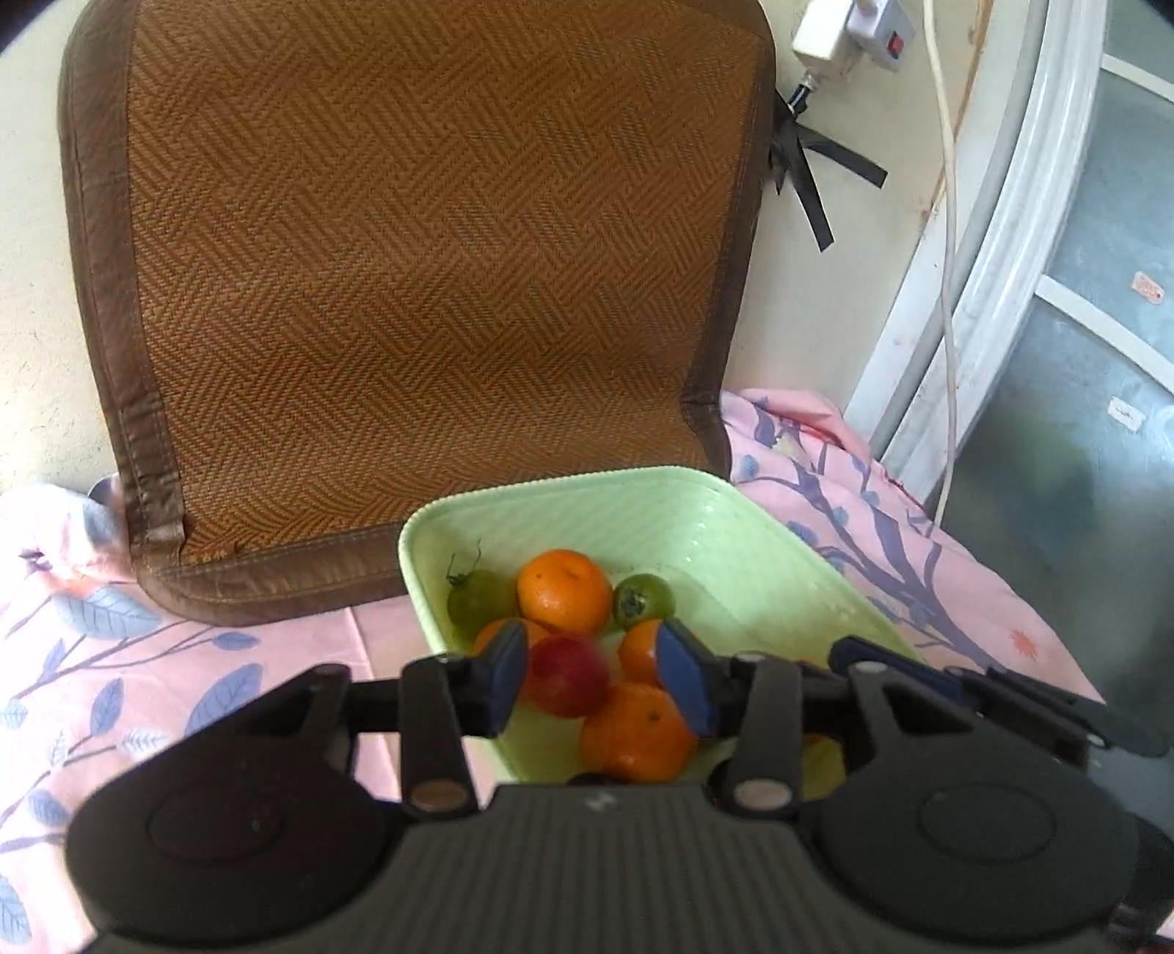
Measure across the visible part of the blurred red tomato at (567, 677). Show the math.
Physical span ≈ 2.7 cm
Edges: (561, 718), (574, 637)
Span in the image = √((574 - 561)² + (718 - 637)²) = 82 px
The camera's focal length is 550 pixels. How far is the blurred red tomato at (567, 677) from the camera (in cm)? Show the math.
Distance = focal length · physical span / span in the image = 550 · 2.7 / 82 = 18.1 cm
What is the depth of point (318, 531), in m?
0.232
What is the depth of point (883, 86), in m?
0.291
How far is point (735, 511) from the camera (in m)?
0.265
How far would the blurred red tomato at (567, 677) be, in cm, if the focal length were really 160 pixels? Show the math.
Distance = focal length · physical span / span in the image = 160 · 2.7 / 82 = 5.3 cm
